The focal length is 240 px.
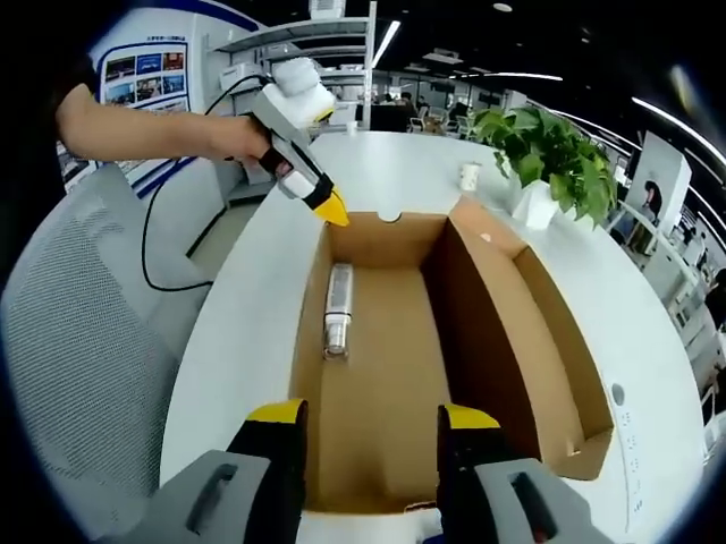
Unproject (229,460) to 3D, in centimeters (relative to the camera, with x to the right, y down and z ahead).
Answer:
(-4.5, 5.3, 5.2)

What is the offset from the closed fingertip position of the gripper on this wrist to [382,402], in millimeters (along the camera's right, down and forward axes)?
(-2, 49, 84)

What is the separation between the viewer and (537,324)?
9.28 inches

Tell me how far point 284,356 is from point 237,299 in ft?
0.396

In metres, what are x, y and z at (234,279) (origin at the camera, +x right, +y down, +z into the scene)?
(-0.211, -0.021, 0.323)

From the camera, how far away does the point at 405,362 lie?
24.3 cm

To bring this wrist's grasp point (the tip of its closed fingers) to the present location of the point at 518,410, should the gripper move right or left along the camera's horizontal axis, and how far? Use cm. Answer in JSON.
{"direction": "right", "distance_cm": 9.3}

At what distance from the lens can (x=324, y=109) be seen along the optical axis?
174 mm

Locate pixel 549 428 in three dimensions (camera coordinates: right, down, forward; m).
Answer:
(0.133, 0.102, 0.122)

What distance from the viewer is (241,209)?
6.876ft

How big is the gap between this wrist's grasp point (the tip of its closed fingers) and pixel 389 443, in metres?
0.097

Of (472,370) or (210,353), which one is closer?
(472,370)

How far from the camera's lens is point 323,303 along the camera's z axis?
0.249 meters

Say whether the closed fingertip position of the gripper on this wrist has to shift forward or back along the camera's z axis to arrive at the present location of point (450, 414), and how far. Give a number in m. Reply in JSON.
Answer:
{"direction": "back", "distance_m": 0.037}

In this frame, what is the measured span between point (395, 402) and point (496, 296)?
137 mm

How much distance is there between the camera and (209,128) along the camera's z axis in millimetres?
157

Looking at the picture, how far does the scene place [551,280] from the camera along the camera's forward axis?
26.7 centimetres

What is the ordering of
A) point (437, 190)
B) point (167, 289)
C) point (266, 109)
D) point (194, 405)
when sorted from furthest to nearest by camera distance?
point (437, 190)
point (167, 289)
point (194, 405)
point (266, 109)

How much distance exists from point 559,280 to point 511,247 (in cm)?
14.8

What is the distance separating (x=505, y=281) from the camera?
24.7 centimetres

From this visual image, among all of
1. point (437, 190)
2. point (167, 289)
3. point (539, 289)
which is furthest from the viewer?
point (437, 190)

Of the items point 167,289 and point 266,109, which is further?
point 167,289

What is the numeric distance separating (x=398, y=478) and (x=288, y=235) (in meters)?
0.398

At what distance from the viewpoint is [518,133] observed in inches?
14.04

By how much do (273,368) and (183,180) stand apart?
1.990 meters

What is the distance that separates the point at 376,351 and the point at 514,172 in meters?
0.517
